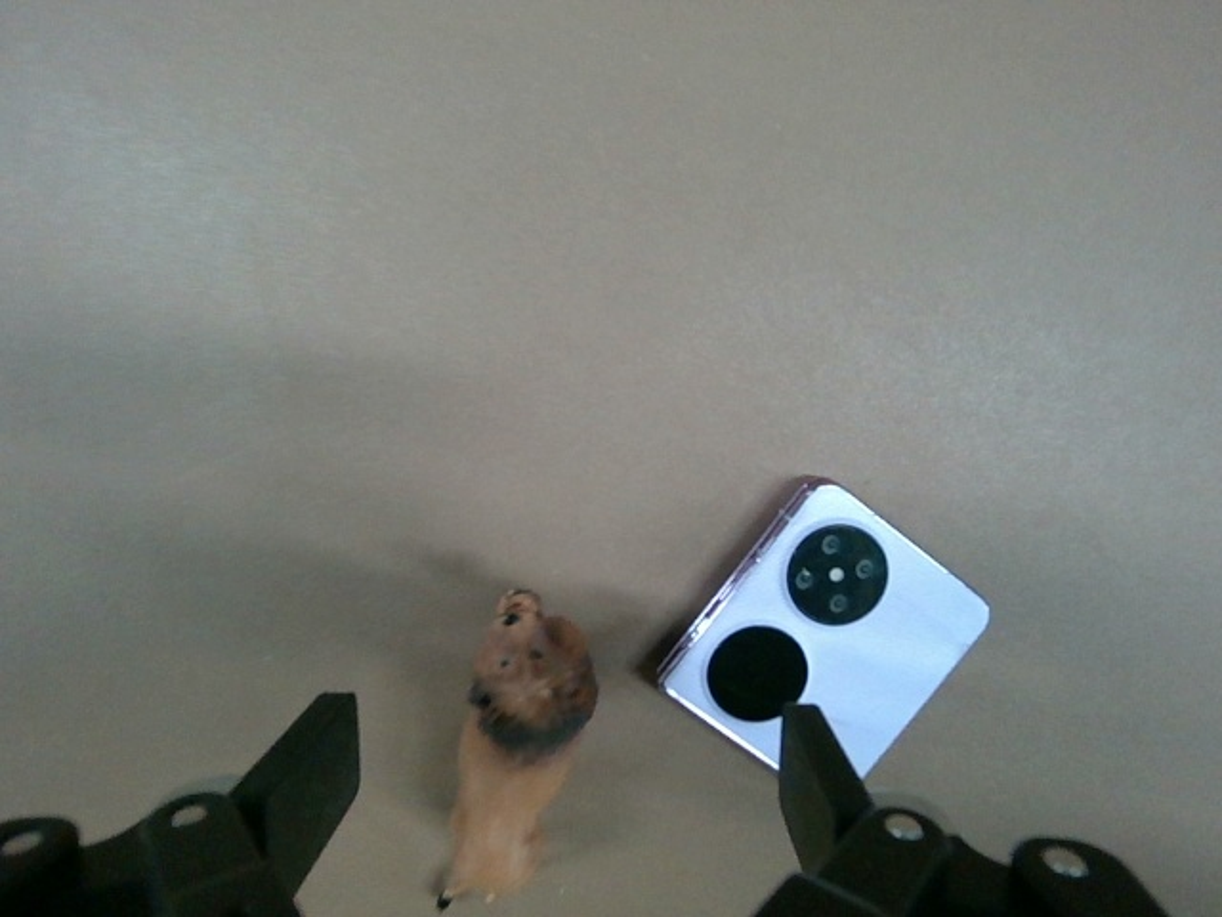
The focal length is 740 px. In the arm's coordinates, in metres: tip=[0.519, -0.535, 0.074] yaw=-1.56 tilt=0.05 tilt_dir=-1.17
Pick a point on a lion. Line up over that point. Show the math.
Lion: at (516, 744)
Going straight down, the gripper lands at: (571, 721)
Error right in the picture ≈ -0.013 m
Error up in the picture ≈ -0.006 m
Picture right, in the arm's axes = (cos(yaw), sin(yaw)) = (cos(-1.56), sin(-1.56)) = (0.011, -1.000)
Picture up, in the arm's axes = (-sin(yaw), cos(yaw)) = (1.000, 0.011)
Move = error right × picture right + error up × picture up = -0.013 × (0.011, -1.000) + (-0.006) × (1.000, 0.011) = (-0.006, 0.013) m
Target = tip + move = (0.519, -0.535) + (-0.006, 0.013) = (0.513, -0.522) m
Length of the move = √((-0.006)² + 0.013²) = 0.014 m
Already lined up (within 0.02 m)? 0.014 < 0.02, so yes
